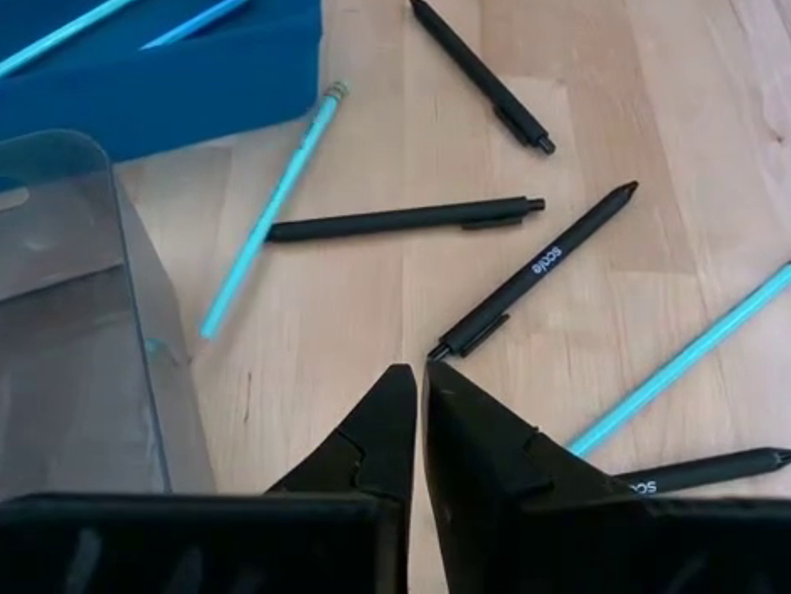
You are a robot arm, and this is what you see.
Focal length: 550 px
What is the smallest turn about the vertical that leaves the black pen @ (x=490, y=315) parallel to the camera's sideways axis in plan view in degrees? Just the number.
42
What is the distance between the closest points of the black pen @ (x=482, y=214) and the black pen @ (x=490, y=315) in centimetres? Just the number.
1.8
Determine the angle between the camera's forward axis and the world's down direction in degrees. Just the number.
27
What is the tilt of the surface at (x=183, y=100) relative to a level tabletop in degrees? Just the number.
87
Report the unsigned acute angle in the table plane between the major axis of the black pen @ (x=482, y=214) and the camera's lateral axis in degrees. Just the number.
6
